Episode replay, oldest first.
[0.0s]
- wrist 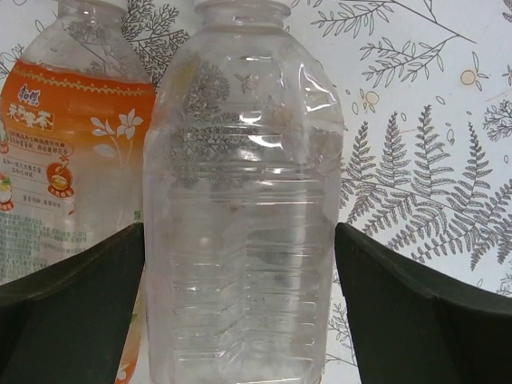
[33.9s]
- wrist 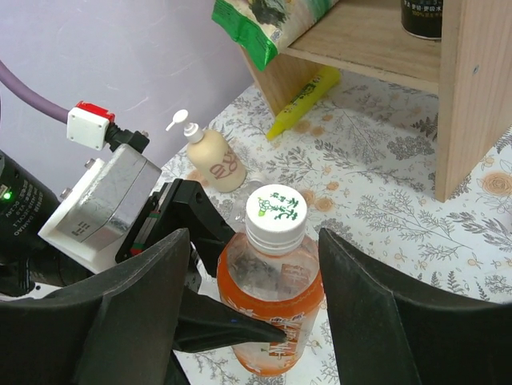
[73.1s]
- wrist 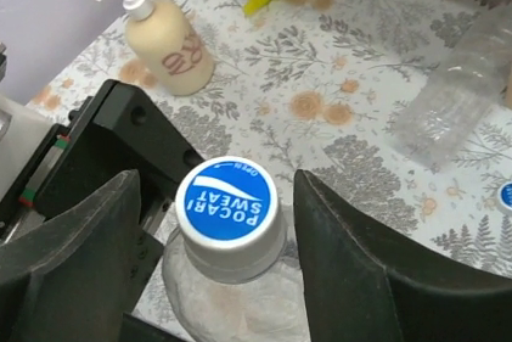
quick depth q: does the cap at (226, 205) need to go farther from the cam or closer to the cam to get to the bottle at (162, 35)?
farther
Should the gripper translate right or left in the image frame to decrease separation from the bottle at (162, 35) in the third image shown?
left
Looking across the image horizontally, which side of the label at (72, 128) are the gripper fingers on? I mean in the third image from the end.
right
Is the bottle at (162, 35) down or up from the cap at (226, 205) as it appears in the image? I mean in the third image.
up
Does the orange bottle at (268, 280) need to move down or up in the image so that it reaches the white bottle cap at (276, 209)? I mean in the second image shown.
up
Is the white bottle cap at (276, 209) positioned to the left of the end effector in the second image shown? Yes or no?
no
